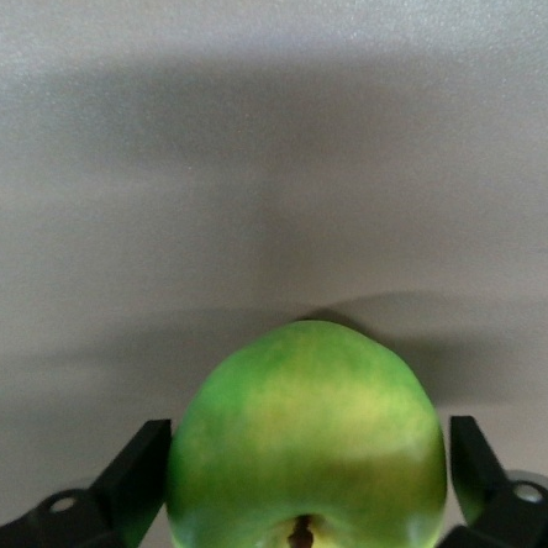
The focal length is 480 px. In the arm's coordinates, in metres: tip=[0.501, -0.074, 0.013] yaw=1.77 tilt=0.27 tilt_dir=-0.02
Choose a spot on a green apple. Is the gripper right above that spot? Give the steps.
Green apple: pixel (309, 443)
Where the gripper would land: (312, 427)
Gap right in the picture ≈ 0.004 m
Gap up in the picture ≈ 0.032 m (measured parallel to the ground, though from here the point appears below the landing spot)
Picture right, in the arm's axes = (cos(yaw), sin(yaw)) = (cos(1.77), sin(1.77)) = (-0.198, 0.980)
Picture up, in the arm's axes = (-sin(yaw), cos(yaw)) = (-0.980, -0.198)
Move = gap right × picture right + gap up × picture up = 0.004 × (-0.198, 0.980) + 0.032 × (-0.980, -0.198) = (-0.032, -0.002) m
New position = tip + move = (0.501, -0.074) + (-0.032, -0.002) = (0.469, -0.076) m
Length of the move = √((-0.032)² + (-0.002)²) = 0.032 m
Lined up (within 0.02 m)? 0.032 ≥ 0.02, so no
